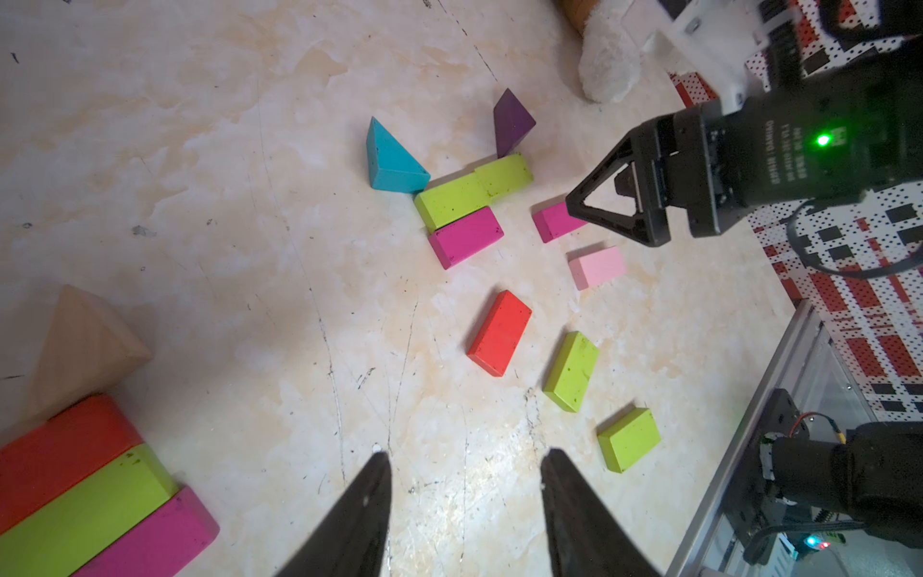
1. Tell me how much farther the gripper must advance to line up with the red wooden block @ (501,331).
15.3 centimeters.
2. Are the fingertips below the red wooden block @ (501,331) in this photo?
Yes.
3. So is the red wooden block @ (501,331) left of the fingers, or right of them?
Right.
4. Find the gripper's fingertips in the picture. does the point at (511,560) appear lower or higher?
Lower.
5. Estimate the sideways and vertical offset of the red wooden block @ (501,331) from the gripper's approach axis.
2.8 centimeters to the right, then 6.0 centimeters down.
